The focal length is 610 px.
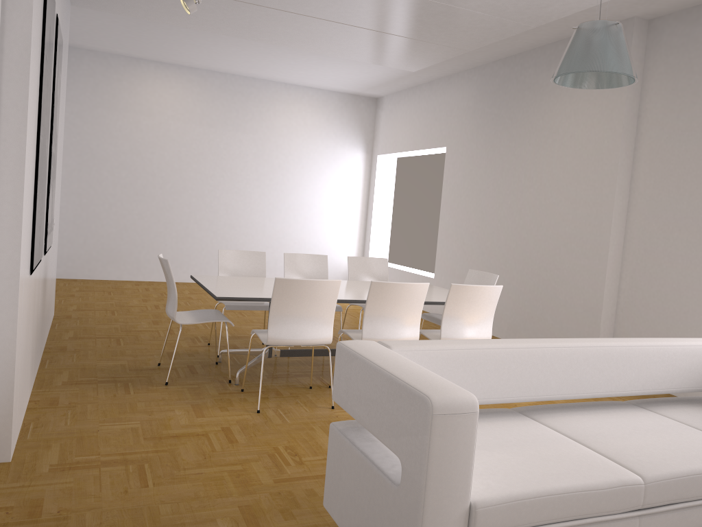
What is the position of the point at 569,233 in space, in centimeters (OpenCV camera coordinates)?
(234, -18, 651)

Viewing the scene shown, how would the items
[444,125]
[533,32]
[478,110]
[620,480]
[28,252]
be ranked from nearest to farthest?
[620,480] → [28,252] → [533,32] → [478,110] → [444,125]

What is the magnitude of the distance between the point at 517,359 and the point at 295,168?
8.30 metres

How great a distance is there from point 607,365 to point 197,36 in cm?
679

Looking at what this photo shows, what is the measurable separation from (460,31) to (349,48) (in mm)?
1530

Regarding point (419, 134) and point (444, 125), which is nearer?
point (444, 125)

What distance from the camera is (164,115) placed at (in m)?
9.73

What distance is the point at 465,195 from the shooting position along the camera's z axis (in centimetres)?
834

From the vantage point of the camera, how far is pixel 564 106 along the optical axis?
668 cm

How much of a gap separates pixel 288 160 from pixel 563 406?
8.22 m

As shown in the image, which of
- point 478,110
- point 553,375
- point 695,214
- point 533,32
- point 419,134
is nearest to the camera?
point 553,375

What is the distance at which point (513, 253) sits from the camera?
24.1 feet

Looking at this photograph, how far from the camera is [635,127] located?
5.99 metres

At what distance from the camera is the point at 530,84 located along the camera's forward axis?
7.21 metres

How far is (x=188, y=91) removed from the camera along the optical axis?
9.84m

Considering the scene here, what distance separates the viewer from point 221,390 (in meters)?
4.50

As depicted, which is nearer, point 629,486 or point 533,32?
point 629,486

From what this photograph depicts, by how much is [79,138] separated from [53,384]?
19.6 feet

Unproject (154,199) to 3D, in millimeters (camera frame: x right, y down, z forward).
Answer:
(-3161, -827, 9781)

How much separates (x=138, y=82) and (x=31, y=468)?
770 centimetres

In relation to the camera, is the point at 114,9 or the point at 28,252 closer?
the point at 28,252

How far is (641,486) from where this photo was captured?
7.31ft

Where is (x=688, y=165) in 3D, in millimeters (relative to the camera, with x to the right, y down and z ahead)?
(3029, -762, 5454)
